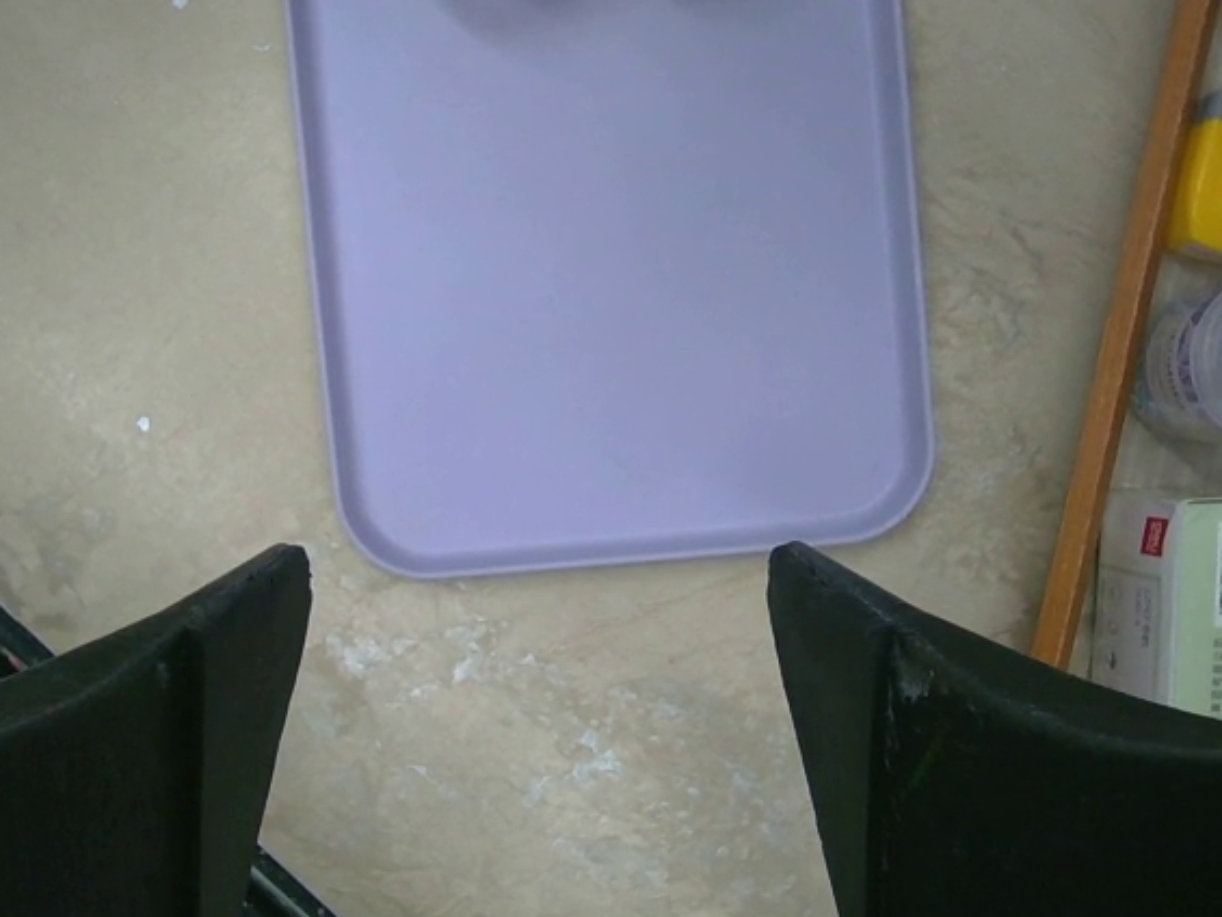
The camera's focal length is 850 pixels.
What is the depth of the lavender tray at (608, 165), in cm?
31.4
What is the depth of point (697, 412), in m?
0.321
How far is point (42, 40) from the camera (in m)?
0.330
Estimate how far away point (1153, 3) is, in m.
0.304
